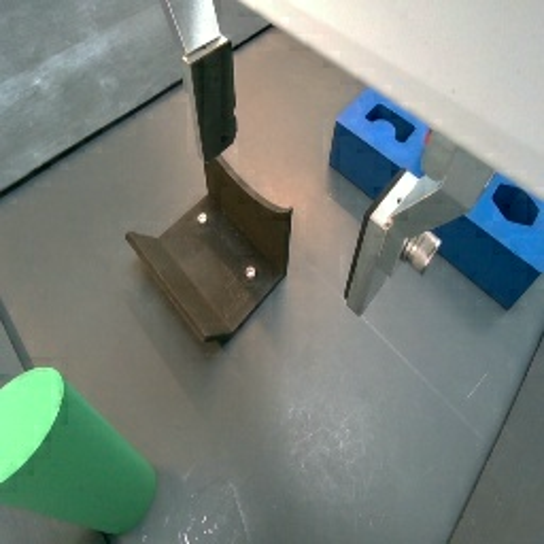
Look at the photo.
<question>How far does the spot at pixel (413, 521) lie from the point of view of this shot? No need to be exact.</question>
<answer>Close to 248 millimetres.</answer>
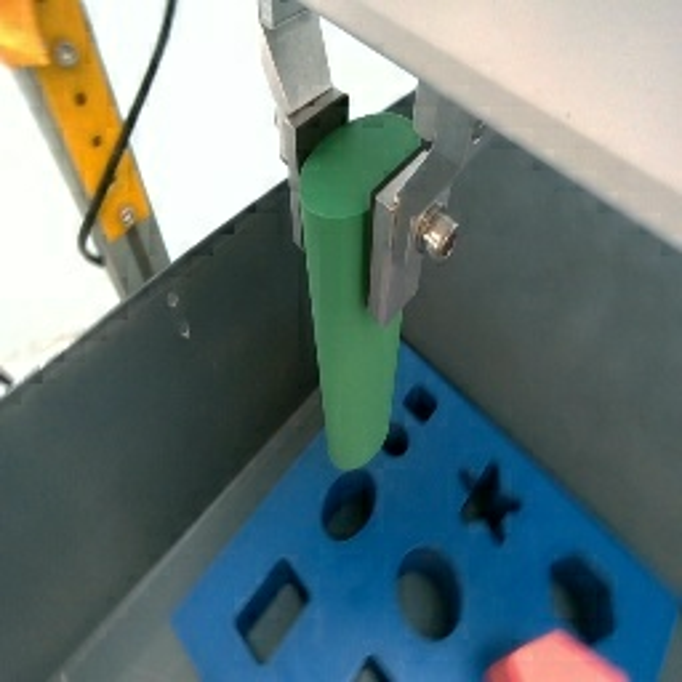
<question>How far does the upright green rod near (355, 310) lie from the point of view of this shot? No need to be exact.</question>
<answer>Close to 147 millimetres.</answer>
